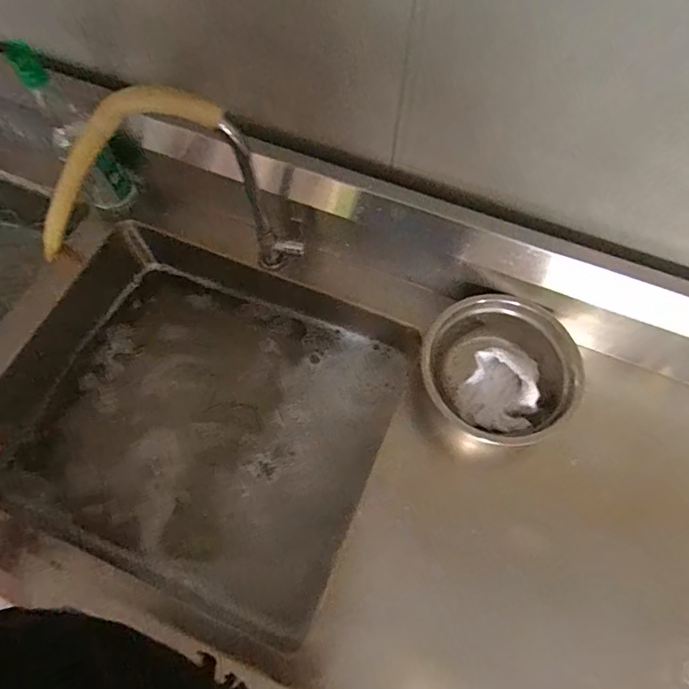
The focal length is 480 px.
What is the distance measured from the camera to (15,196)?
2.821ft

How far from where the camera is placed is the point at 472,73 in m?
0.497

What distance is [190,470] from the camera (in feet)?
2.331

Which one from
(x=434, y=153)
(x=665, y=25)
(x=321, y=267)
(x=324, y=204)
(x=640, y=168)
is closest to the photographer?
(x=665, y=25)

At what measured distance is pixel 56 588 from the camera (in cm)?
52.8

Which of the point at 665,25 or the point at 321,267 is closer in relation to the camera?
the point at 665,25

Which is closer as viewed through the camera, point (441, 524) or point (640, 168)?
point (640, 168)

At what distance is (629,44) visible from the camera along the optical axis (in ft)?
1.360

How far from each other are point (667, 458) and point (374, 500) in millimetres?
385

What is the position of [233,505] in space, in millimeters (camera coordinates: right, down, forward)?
(-160, 230, 693)

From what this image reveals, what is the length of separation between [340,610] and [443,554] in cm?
13.7

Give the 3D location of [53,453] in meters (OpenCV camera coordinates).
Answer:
(-0.431, 0.161, 0.717)

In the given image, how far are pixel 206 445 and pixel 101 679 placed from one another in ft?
1.054

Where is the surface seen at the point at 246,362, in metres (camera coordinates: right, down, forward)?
(-0.159, 0.029, 0.782)

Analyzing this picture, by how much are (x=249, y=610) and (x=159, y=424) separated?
29.6 cm

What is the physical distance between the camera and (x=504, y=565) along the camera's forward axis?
22.98 inches

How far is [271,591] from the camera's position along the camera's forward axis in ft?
2.099

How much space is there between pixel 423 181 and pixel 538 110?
0.495 feet

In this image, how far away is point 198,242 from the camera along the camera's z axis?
77.6cm

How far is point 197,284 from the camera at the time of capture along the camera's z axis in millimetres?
842

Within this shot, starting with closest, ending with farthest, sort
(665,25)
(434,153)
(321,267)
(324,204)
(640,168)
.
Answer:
(665,25), (640,168), (434,153), (324,204), (321,267)

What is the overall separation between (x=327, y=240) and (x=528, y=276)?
0.892 ft

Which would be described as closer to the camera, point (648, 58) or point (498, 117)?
point (648, 58)
